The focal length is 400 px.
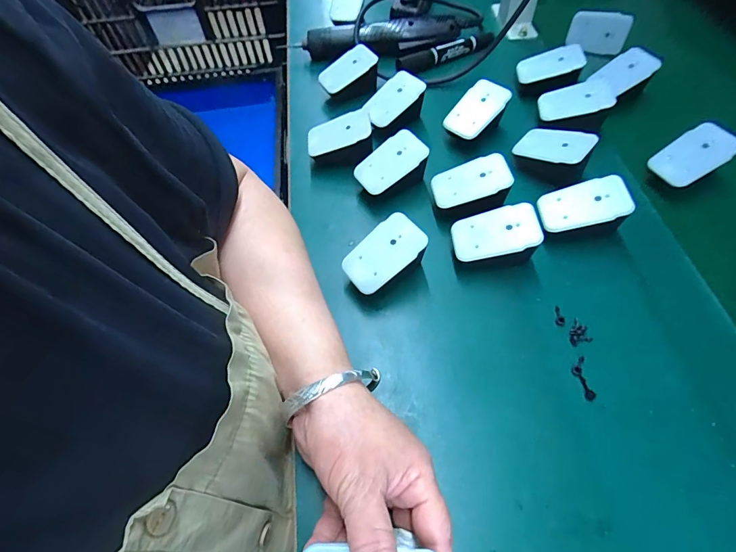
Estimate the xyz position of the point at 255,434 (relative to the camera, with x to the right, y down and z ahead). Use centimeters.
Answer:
(-6.0, 8.5, 21.4)

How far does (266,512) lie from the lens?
240 millimetres

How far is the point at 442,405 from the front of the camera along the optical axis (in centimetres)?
30.0

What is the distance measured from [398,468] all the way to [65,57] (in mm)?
246

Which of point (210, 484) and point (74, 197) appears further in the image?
point (210, 484)

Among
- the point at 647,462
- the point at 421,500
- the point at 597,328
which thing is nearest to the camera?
the point at 421,500

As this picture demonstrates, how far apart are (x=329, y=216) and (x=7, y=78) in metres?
0.266

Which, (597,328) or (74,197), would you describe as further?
(597,328)

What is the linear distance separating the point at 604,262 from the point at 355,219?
22.7cm

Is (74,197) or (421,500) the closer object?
(74,197)

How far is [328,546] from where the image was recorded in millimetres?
199

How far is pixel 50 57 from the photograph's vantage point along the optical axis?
0.536ft

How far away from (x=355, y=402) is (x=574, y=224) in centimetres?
24.8

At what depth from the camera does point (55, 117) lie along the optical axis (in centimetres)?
17.1

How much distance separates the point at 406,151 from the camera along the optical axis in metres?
0.382

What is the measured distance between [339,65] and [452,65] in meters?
0.150

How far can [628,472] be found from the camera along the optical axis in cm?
26.8

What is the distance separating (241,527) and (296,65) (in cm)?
53.7

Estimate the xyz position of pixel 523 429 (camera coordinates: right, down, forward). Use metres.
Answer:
(0.110, 0.109, 0.284)

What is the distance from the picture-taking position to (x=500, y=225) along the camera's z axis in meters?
0.333

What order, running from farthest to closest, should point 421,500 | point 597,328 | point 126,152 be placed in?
1. point 597,328
2. point 421,500
3. point 126,152

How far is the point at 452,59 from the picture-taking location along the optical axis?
0.512 m

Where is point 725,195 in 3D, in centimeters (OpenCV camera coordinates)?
(36.5, -8.3, 40.9)
